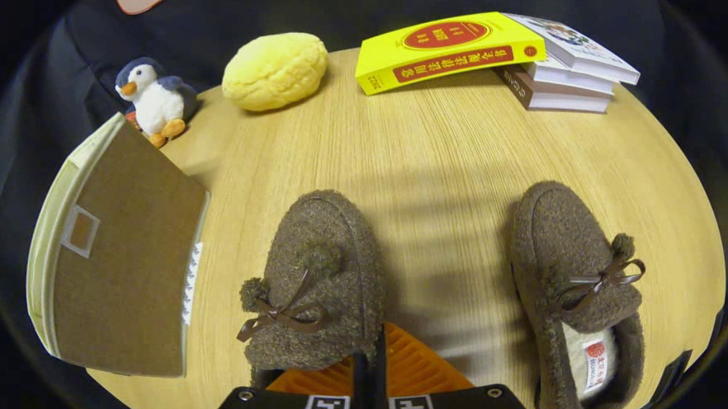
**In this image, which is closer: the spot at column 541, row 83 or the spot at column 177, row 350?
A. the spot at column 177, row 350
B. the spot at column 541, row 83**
A.

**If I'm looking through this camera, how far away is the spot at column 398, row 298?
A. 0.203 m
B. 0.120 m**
A.

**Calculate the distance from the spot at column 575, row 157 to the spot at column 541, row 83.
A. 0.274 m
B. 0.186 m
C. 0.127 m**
C.

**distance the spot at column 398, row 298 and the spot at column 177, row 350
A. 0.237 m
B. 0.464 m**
A.

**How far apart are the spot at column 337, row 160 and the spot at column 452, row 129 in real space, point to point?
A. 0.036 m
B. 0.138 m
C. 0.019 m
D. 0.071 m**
B.

